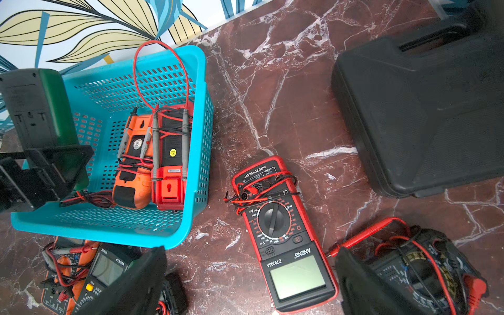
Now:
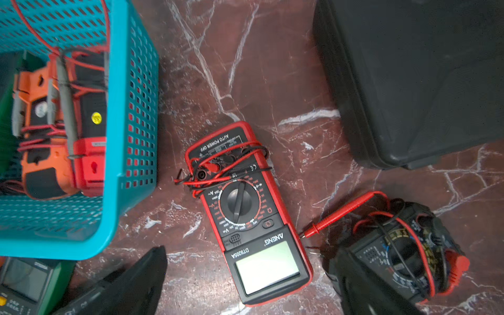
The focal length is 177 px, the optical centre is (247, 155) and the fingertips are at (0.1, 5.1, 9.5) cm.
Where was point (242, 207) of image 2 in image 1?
[276, 224]
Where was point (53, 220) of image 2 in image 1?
[141, 223]
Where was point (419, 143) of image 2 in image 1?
[421, 175]
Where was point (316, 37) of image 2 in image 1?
[334, 91]
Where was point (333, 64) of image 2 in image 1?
[348, 113]
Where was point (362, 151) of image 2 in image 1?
[377, 182]
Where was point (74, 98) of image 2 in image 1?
[159, 139]
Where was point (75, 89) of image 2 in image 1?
[161, 133]
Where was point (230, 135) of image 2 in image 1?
[267, 166]
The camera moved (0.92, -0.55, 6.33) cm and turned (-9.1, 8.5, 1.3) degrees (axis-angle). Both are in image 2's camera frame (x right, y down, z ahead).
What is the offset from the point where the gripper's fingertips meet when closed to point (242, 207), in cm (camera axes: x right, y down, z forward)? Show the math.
Match in image 1: (276, 224)
Lens distortion: small, but non-square pixels can throw off triangulation
Depth ≈ 19.9 cm
Right of the camera ≈ -0.6 cm
Down from the camera ≈ 5.5 cm
From the fingertips = (right, down, depth) − fingertips = (-0.6, 5.5, 19.9) − (0.1, 5.1, 9.5) = (-0.7, 0.4, 10.4) cm
Would the fingertips close on that exact spot? no
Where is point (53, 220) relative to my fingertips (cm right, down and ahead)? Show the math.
Match in image 1: (141, 223)
Lens distortion: small
Corrected for the turn = (141, 223) rotated by (9.1, -8.5, -1.3) degrees = (110, 200)
Shift in x = 110 − 53 = 57 px
Pixels from centre = 110 − 247 = -137 px
Depth = (focal length × move right − pixels from centre × move ahead) / shift = (177 × 0.92 − (-137) × 6.33) / 57 = (162.84 − (-867.21)) / 57 = 1030.05 / 57 = 18.1 cm
Right of the camera ≈ -19.9 cm
Down from the camera ≈ 6.2 cm
From the fingertips = (right, down, depth) − fingertips = (-19.9, 6.2, 18.1) − (0.1, 5.1, 9.5) = (-20.0, 1.1, 8.6) cm
Would the fingertips close on that exact spot? no
